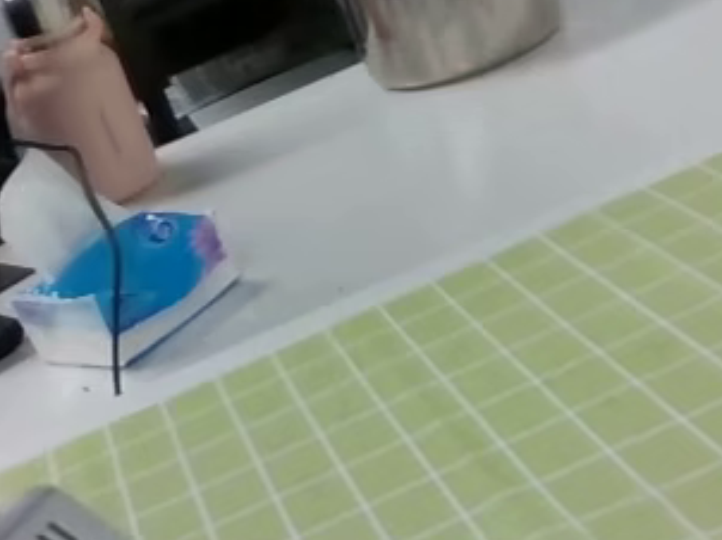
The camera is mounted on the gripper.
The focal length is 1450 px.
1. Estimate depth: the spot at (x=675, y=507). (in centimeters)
Approximately 65.1 centimeters.
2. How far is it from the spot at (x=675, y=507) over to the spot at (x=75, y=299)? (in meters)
Approximately 0.514 meters.
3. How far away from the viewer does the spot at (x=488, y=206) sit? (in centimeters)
Approximately 105.5 centimeters.
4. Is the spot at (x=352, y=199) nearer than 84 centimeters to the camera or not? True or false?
False.
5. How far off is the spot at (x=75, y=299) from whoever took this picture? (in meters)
Approximately 1.024 meters.
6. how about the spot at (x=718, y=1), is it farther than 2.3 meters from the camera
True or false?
False.
